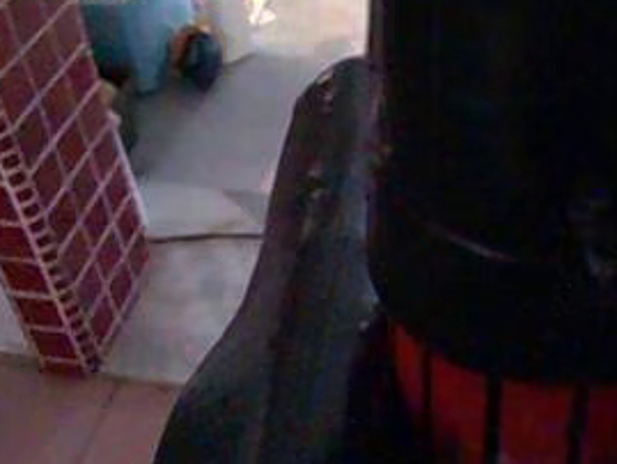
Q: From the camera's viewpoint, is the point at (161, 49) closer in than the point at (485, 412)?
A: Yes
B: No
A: B
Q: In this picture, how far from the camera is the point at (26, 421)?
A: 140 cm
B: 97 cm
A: B
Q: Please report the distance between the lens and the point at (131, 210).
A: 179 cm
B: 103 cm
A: B
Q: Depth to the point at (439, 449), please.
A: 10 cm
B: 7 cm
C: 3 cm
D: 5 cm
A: B
